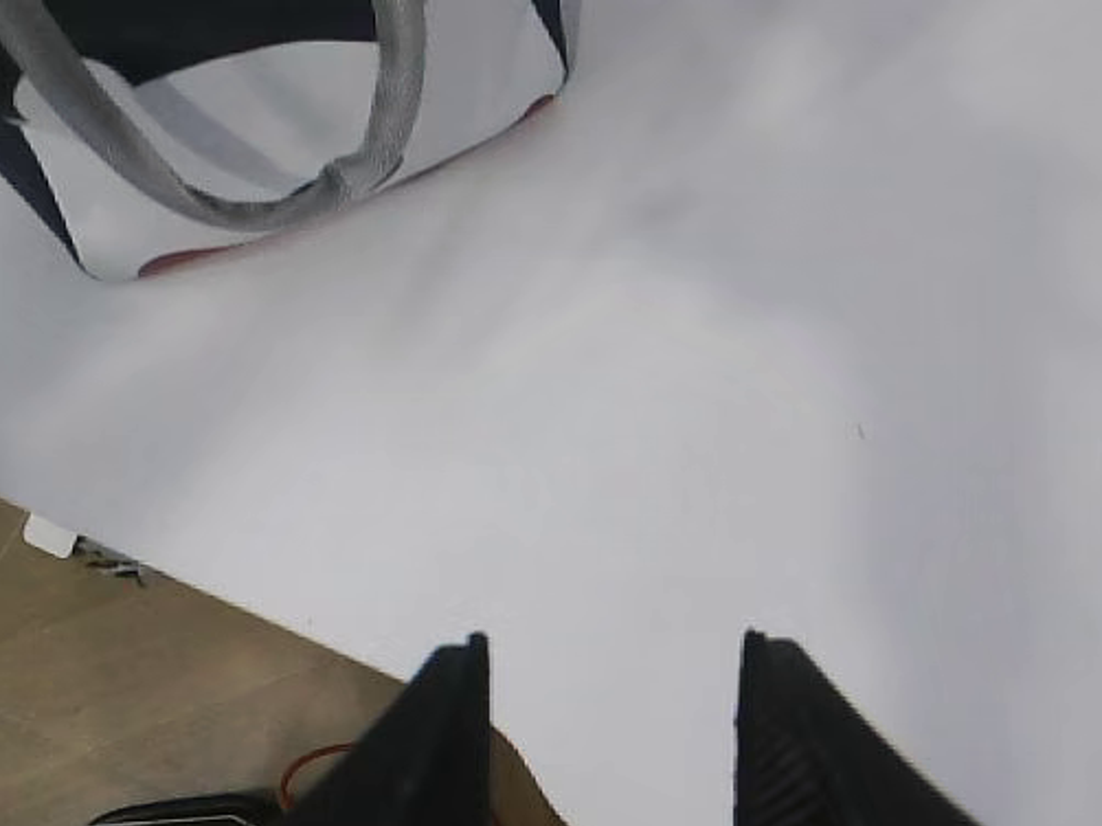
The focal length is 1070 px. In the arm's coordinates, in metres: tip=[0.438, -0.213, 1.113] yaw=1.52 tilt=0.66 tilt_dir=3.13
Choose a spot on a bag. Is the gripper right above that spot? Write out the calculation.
Bag: pixel (167, 130)
Going straight down, the gripper lands at: (618, 732)
Offset right in the image ~ -0.147 m
Offset up in the image ~ 0.196 m
Image right, in the arm's axes = (cos(yaw), sin(yaw)) = (cos(1.52), sin(1.52)) = (0.051, 0.999)
Image up, in the arm's axes = (-sin(yaw), cos(yaw)) = (-0.999, 0.051)
Move = offset right * image right + offset up * image up = -0.147 * (0.051, 0.999) + 0.196 * (-0.999, 0.051) = (-0.203, -0.137) m
New position = tip + move = (0.438, -0.213) + (-0.203, -0.137) = (0.235, -0.350) m
Distance to move = sqrt((-0.203)**2 + (-0.137)**2) = 0.245 m
Lined up (within 0.02 m)? 0.245 >= 0.02, so no
